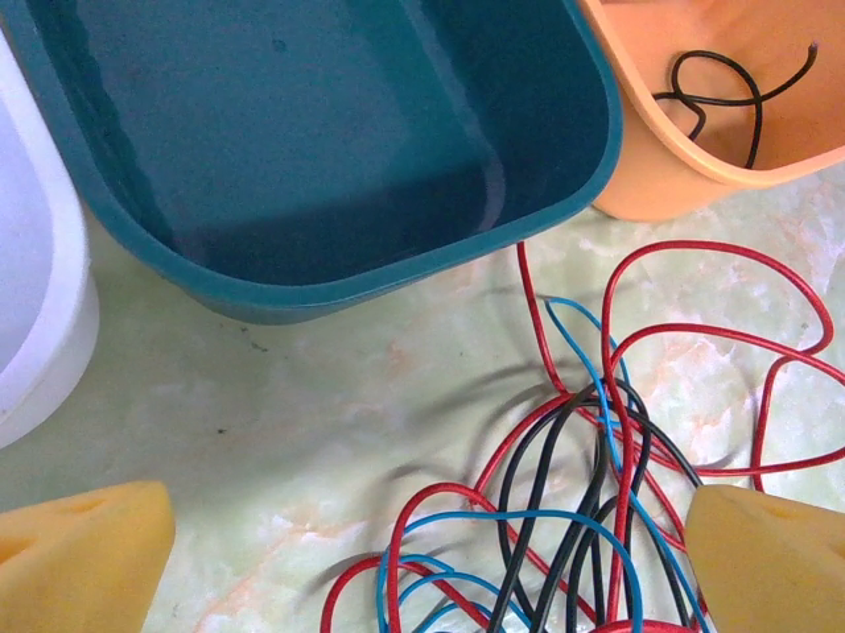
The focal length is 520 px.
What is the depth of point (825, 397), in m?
0.26
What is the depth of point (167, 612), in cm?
15.2
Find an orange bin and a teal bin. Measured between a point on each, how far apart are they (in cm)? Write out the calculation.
Orange bin: pixel (667, 174), depth ≈ 19.1 cm
Teal bin: pixel (297, 157), depth ≈ 19.9 cm
Offset in the image plane ≈ 13.9 cm
Depth offset = 19.9 - 19.1 = 0.8 cm
Straight-line distance = √(offset in the image plane² + depth offset²) = √(13.9² + 0.8²) = 13.9 cm
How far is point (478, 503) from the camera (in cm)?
18.6
